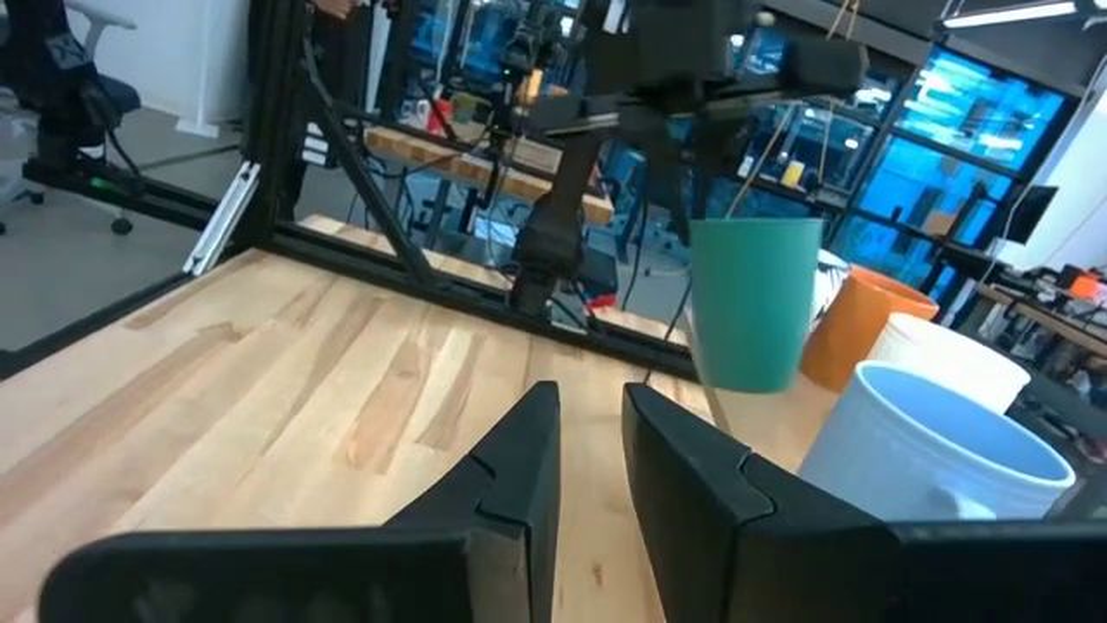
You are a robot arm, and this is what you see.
What does the dark green cup at (755, 253) measure across?
[1] 7 centimetres [2] 13 centimetres [3] 9 centimetres [4] 5 centimetres
-> 1
What is the depth value of the light blue mug at (927, 459)?
[1] 3 centimetres [2] 11 centimetres [3] 21 centimetres [4] 5 centimetres
-> 3
which one is more distant the dark green cup at (755, 253) or the orange mug at (874, 295)
[1] the orange mug [2] the dark green cup
-> 1
